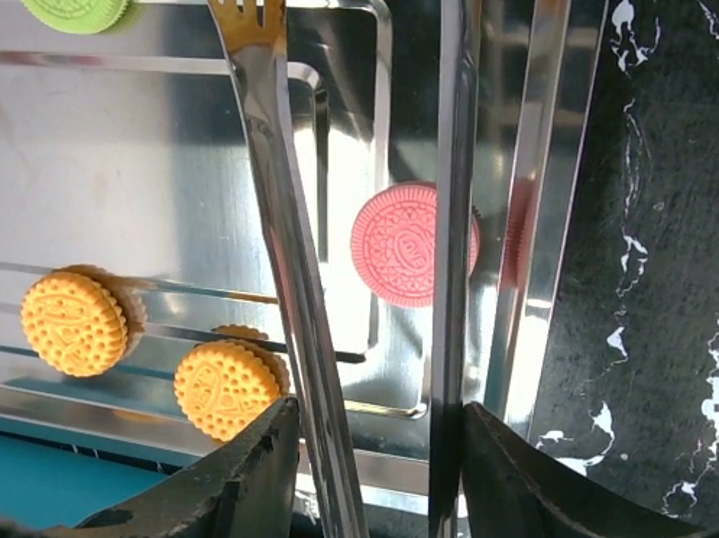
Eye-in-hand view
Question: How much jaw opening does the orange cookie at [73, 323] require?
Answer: 4.6 centimeters

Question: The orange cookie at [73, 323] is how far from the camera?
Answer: 24.3 centimeters

